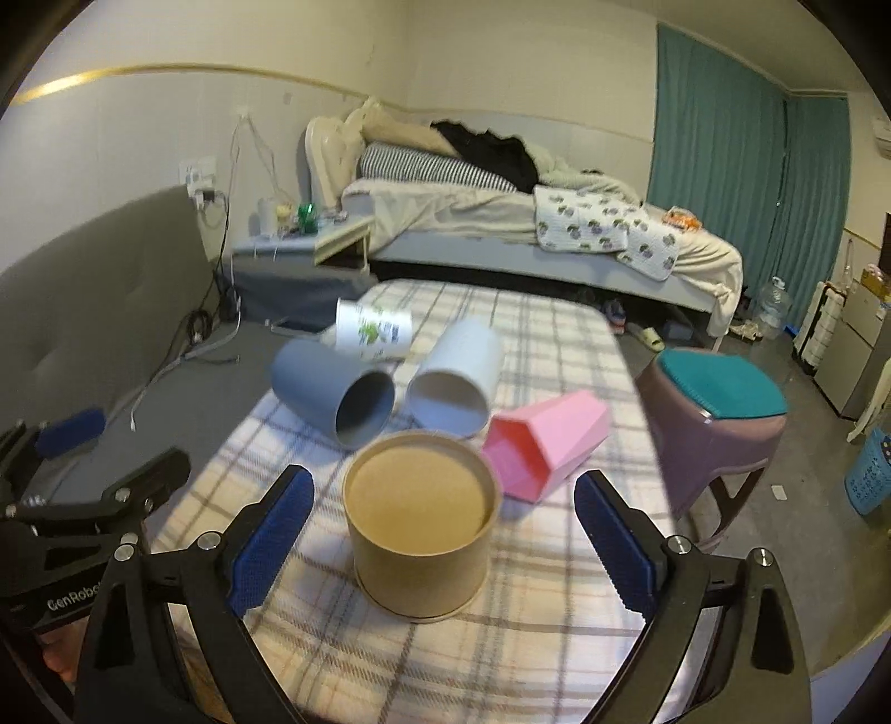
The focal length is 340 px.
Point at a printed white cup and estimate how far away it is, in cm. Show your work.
Location: (373, 331)
Edges: (332, 326), (412, 341)
Apparent size = sqrt((412 - 332)^2 + (341 - 326)^2) = 81 px
Real size: about 8.7 cm
Depth = focal length * real size / apparent size = 340 * 8.7 / 81 = 36.5 cm
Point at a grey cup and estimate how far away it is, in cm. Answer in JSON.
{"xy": [333, 390], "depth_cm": 24.5}
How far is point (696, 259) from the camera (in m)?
1.177
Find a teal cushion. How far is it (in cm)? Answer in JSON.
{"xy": [718, 412], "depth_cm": 39.5}
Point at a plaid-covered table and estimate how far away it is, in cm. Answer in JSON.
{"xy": [557, 584], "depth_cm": 18.6}
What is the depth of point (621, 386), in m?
0.366
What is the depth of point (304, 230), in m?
1.002
